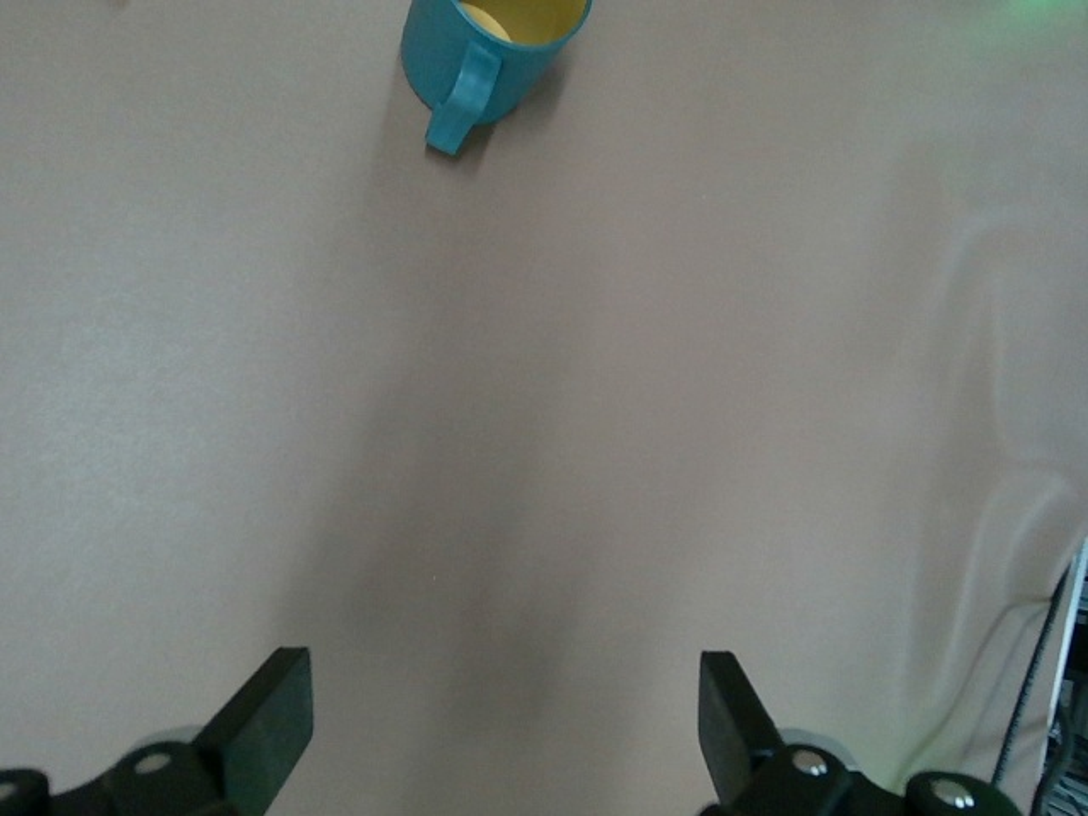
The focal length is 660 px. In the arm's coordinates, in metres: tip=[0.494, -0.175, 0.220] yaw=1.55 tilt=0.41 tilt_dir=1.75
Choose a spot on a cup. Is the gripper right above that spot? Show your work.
Cup: at (473, 55)
Going straight down, the gripper lands at: (376, 524)
Offset right in the picture ≈ 0.037 m
Offset up in the picture ≈ 0.234 m
Picture right, in the arm's axes = (cos(yaw), sin(yaw)) = (cos(1.55), sin(1.55)) = (0.021, 1.000)
Picture up, in the arm's axes = (-sin(yaw), cos(yaw)) = (-1.000, 0.021)
Move = offset right × picture right + offset up × picture up = 0.037 × (0.021, 1.000) + 0.234 × (-1.000, 0.021) = (-0.233, 0.042) m
New position = tip + move = (0.494, -0.175) + (-0.233, 0.042) = (0.261, -0.133) m
Length of the move = √((-0.233)² + 0.042²) = 0.237 m
Lined up (within 0.02 m)? 0.237 ≥ 0.02, so no
